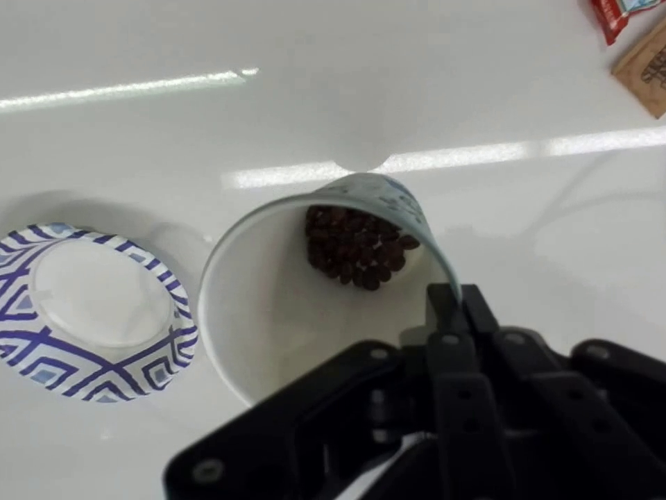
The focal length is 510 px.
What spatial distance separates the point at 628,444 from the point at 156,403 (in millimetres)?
439

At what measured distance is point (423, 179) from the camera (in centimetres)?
34.5

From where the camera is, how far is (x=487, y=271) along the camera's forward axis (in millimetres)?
376

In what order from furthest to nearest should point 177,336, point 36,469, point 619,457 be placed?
point 36,469
point 177,336
point 619,457

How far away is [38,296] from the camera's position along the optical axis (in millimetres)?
387

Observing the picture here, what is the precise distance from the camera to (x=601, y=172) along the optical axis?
0.337 metres

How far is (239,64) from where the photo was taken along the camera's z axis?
1.041 feet

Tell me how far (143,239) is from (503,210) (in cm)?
25.8

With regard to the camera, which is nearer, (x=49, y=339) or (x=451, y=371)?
(x=451, y=371)

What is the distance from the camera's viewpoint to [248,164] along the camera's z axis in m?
0.346

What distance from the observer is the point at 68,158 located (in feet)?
1.153

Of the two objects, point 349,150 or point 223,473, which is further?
point 349,150

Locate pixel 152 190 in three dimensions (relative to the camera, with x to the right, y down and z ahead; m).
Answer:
(-0.123, -0.041, 0.359)

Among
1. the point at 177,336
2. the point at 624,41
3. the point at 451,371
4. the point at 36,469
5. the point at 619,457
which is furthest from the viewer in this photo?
the point at 36,469

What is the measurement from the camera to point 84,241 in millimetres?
371

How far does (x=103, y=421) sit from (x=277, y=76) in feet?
1.136

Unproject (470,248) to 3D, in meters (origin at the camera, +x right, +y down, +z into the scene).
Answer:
(0.101, -0.001, 0.368)

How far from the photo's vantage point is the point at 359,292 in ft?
0.801

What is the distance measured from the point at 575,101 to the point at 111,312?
362mm

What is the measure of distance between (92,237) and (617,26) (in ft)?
1.127

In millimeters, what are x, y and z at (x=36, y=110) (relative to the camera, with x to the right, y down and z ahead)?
(-188, -88, 338)

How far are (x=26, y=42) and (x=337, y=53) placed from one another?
186 mm

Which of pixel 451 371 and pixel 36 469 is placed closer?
pixel 451 371
